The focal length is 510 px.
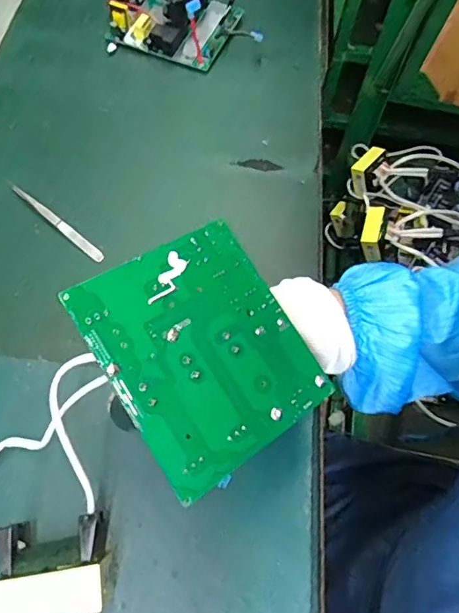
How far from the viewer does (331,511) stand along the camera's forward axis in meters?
0.528

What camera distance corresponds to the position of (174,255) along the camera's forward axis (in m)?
0.325

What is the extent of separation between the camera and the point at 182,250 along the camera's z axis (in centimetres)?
32.9

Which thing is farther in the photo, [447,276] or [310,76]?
[310,76]

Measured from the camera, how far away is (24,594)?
0.297m

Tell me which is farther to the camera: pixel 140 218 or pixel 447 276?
pixel 140 218

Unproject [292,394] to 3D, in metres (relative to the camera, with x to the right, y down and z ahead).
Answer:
(0.040, 0.055, 0.321)

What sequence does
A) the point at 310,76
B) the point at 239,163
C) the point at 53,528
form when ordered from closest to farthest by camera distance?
the point at 53,528
the point at 239,163
the point at 310,76

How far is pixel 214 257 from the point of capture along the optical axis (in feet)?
1.099

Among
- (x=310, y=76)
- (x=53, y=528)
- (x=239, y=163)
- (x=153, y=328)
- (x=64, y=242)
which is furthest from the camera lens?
(x=310, y=76)

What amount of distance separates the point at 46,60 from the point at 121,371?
18.71 inches

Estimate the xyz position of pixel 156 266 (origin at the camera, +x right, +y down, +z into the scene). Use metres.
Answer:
(-0.046, -0.026, 0.320)

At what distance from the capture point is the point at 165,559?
0.364 m

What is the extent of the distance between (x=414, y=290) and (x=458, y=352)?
0.066m

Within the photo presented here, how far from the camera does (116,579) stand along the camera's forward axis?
35.7 centimetres

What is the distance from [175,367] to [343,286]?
15.8 centimetres

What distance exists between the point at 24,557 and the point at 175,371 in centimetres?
15.9

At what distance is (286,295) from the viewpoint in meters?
0.375

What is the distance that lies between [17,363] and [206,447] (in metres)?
0.211

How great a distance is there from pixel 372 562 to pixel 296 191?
0.352 m

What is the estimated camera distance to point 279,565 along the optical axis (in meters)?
0.364

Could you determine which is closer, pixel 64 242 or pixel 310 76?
pixel 64 242

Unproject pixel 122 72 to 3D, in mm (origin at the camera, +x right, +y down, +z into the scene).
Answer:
(-129, -282, 598)
